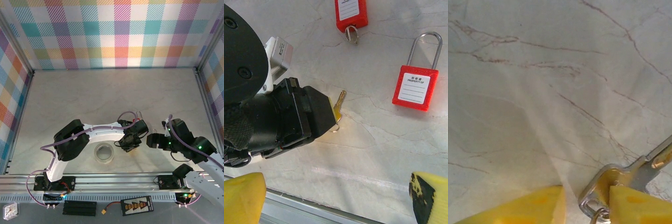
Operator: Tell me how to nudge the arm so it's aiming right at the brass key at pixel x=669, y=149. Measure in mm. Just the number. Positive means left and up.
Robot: [-28, +18]
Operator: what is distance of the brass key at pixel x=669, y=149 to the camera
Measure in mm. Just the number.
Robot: 90
